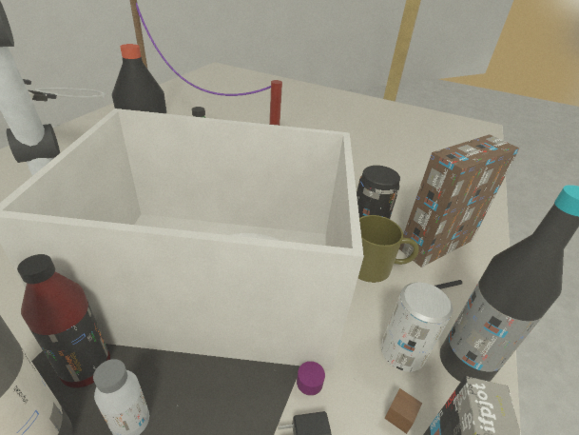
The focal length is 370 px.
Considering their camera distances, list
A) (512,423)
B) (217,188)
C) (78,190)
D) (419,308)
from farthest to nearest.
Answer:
(217,188) → (78,190) → (419,308) → (512,423)

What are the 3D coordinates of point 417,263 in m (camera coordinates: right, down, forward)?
(0.244, 0.086, 0.694)

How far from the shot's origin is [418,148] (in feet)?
3.570

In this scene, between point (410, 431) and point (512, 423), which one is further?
point (410, 431)

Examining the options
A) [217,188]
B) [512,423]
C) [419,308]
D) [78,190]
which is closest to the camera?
[512,423]

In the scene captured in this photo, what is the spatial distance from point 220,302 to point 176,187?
1.083 feet

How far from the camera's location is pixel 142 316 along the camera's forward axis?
1.551 feet

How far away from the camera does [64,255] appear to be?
0.414 meters

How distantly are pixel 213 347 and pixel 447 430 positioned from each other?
301mm

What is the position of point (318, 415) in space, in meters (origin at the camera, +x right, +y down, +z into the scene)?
(0.036, 0.239, 0.441)

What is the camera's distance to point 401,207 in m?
0.841

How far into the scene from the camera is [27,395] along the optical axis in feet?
1.099

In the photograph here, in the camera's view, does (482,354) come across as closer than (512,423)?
No

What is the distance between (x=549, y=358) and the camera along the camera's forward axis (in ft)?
4.738

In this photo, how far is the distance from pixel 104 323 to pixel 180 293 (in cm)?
13.7

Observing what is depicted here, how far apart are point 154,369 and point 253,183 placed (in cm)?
34.6

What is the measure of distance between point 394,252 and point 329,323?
0.222 m

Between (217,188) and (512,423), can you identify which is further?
(217,188)

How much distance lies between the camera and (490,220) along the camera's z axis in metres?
0.828

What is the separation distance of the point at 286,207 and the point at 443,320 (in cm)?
35.4

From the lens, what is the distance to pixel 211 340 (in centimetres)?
49.3

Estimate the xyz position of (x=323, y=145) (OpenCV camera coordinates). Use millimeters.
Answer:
(58, -123, 621)

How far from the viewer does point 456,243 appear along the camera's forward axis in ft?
2.366
